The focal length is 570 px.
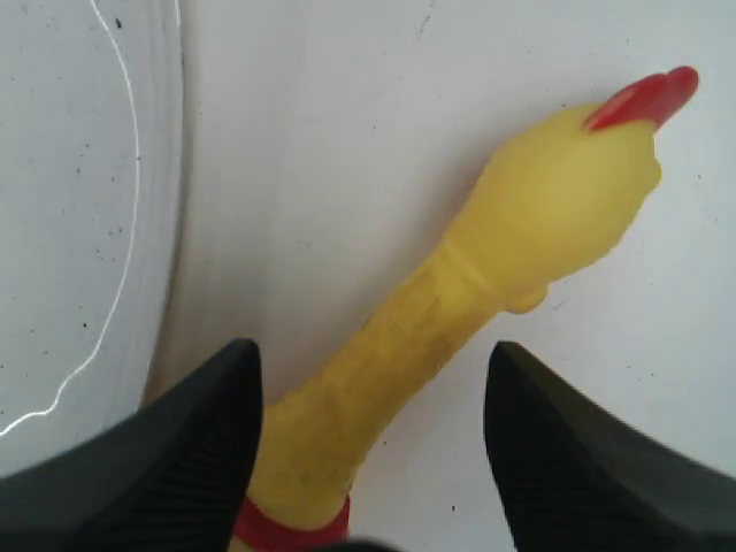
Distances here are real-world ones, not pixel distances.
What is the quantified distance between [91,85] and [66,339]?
0.094 metres

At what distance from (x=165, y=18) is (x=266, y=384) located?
0.427 ft

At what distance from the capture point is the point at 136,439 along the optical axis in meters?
0.076

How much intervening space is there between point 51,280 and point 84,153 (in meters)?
0.050

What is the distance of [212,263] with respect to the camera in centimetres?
20.3

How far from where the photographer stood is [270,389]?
0.208m

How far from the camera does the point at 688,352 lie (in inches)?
7.22

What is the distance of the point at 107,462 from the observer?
69 mm

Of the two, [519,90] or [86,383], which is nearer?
[519,90]

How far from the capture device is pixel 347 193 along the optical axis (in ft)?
0.627

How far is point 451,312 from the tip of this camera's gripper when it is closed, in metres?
0.039

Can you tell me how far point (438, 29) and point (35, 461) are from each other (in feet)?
0.726

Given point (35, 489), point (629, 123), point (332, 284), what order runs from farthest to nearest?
1. point (332, 284)
2. point (629, 123)
3. point (35, 489)

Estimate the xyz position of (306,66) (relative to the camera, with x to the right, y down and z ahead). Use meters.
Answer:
(-0.020, -0.061, 0.185)

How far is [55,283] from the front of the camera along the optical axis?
0.212 m

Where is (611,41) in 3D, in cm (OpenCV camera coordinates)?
(7.3, -6.3, 17.1)

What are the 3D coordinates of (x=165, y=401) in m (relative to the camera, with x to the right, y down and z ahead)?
(-0.031, 0.023, 0.088)

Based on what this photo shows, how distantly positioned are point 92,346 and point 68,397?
2.4cm

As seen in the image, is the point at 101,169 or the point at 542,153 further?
the point at 101,169

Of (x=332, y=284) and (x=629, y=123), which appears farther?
(x=332, y=284)

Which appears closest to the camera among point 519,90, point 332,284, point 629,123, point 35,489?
point 35,489

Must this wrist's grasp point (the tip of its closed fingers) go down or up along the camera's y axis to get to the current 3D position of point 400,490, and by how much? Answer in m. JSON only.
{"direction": "down", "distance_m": 0.053}

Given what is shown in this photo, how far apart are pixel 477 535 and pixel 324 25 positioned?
0.602 ft

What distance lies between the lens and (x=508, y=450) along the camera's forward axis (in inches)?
4.10

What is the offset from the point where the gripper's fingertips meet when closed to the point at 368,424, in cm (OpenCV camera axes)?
(-0.1, 1.3, 3.5)

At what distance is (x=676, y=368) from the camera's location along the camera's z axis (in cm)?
18.5

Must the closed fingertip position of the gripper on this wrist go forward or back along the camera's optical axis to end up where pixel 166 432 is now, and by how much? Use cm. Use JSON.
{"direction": "back", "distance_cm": 4.2}
